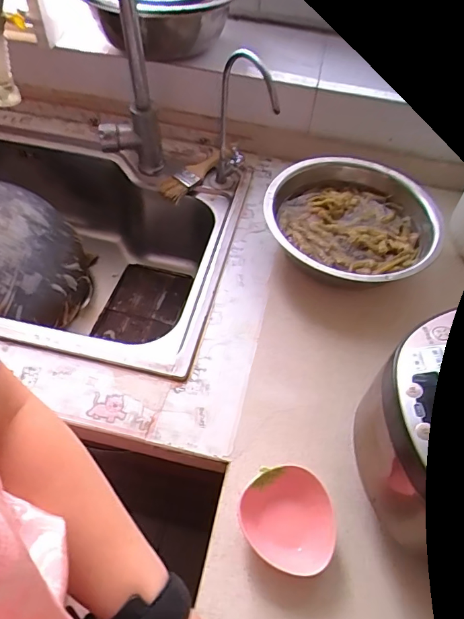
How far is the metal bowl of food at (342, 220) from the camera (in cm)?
69.2
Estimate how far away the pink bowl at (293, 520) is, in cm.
44.8
